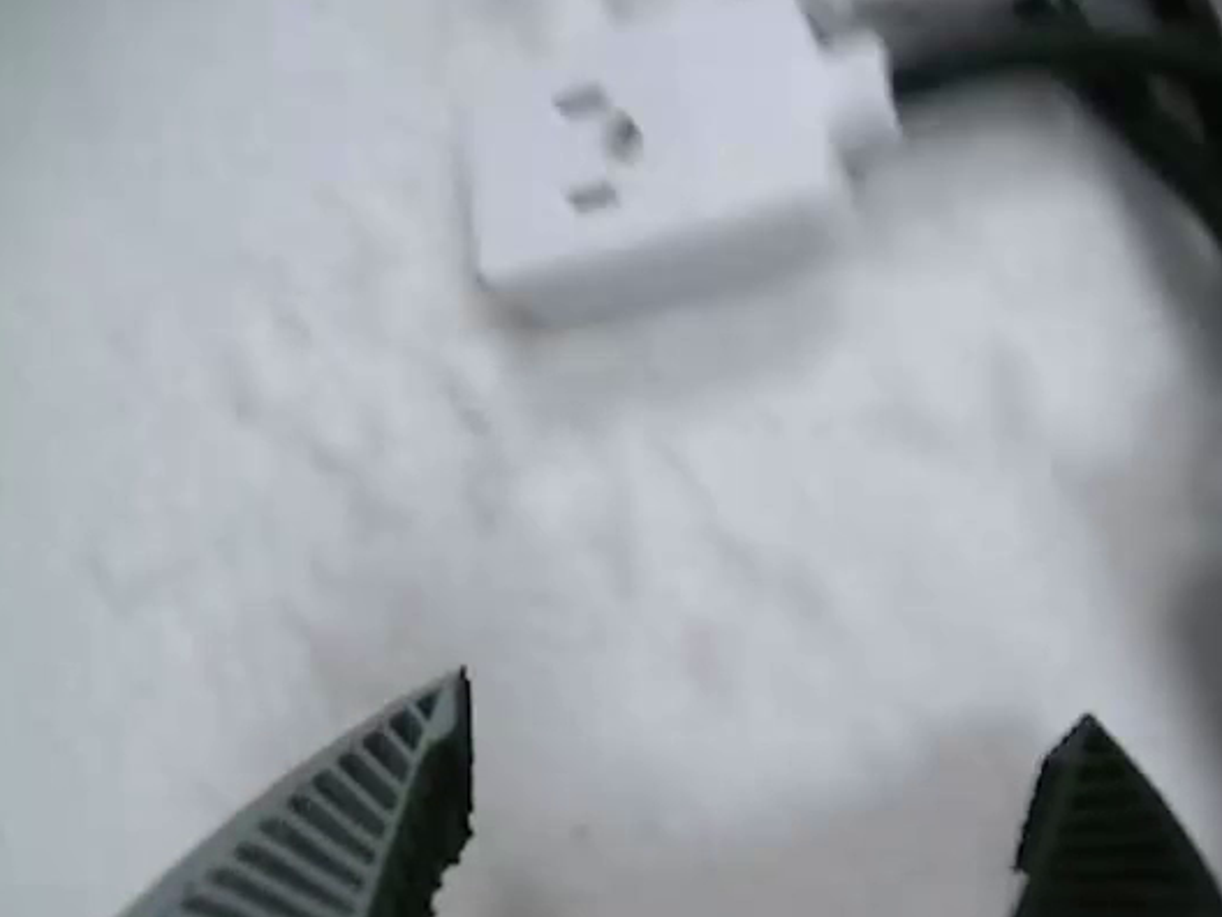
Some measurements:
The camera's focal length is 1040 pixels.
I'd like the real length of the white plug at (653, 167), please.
approximately 57mm

